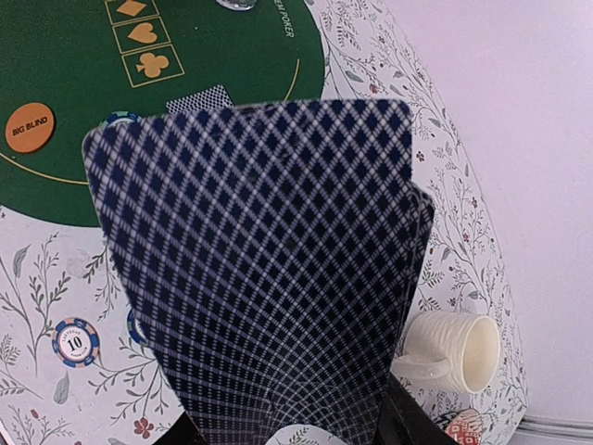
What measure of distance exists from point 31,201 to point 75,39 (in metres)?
0.170

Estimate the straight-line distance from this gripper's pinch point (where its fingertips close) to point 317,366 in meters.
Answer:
0.030

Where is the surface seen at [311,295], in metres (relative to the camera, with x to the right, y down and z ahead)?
(0.003, 0.014, 0.060)

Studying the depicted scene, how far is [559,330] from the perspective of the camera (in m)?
0.416

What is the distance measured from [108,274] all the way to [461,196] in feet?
1.585

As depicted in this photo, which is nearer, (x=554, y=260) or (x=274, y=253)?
(x=274, y=253)

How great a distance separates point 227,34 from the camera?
310mm

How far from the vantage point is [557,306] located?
41.5 centimetres

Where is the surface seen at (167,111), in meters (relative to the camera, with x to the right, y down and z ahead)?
(-0.120, -0.100, 0.262)

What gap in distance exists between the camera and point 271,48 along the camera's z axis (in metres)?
0.335

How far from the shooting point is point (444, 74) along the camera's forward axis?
1.544 feet

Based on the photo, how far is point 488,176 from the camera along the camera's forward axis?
1.550 ft

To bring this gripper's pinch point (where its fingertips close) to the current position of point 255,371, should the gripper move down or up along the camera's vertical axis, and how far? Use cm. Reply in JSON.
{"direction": "up", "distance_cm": 2.0}

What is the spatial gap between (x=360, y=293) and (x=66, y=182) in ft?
0.837

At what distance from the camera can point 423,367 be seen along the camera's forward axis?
0.274 m

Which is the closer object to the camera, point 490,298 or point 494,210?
point 490,298

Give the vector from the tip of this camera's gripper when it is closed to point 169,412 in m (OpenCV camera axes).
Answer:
(-0.108, 0.105, 0.119)

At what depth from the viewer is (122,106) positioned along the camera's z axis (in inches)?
9.56

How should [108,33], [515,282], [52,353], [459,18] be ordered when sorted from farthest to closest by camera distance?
[515,282]
[459,18]
[108,33]
[52,353]

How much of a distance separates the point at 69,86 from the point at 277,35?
0.246m

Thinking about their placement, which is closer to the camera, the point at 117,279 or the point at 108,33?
the point at 117,279

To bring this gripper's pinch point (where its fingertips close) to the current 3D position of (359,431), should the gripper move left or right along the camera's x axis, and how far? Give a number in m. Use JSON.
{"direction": "right", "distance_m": 0.017}

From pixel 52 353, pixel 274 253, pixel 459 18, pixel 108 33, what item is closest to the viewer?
pixel 274 253

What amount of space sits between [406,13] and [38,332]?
0.686 metres

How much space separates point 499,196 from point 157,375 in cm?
54.9

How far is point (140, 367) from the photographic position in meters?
0.212

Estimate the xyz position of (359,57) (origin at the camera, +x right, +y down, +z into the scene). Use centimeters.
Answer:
(9.0, -23.8, 41.1)
